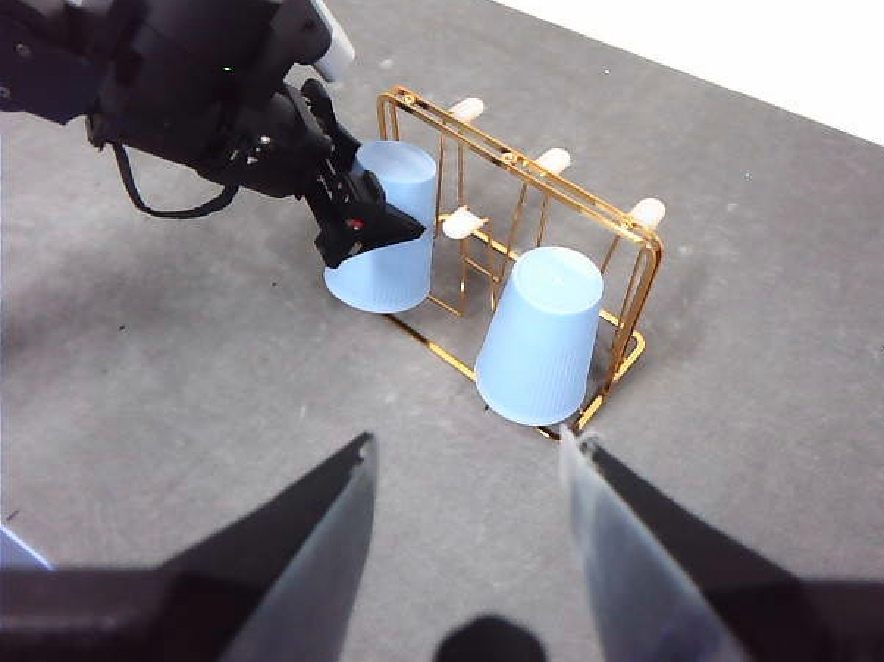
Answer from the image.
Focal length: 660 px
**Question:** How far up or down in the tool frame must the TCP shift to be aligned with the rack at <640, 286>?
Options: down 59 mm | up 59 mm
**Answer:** down 59 mm

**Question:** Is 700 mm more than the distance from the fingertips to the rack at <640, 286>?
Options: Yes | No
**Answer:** Yes

